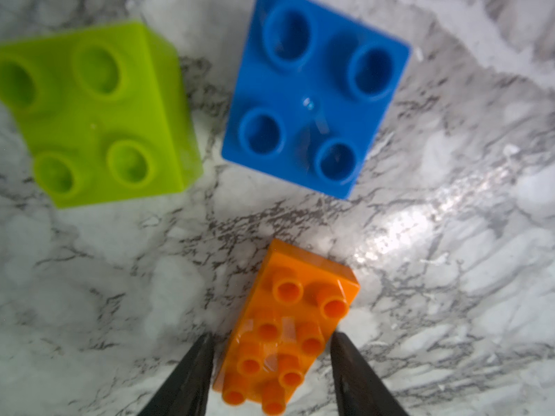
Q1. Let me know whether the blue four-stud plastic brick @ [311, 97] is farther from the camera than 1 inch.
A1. yes

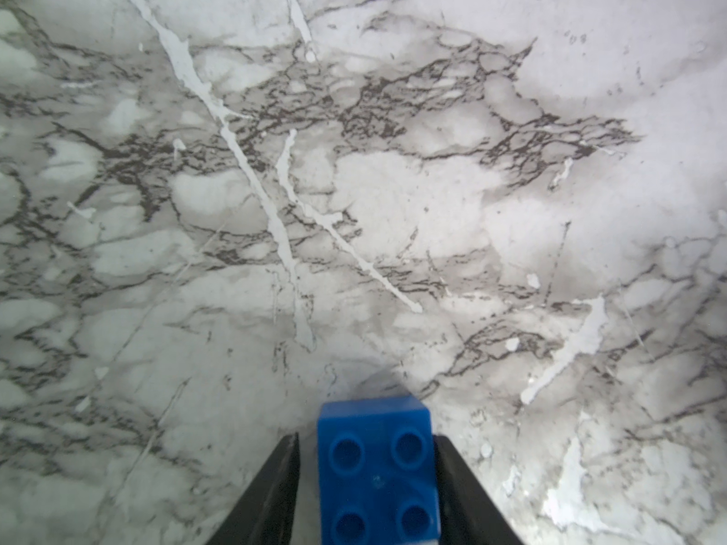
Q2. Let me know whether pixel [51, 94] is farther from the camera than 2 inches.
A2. yes

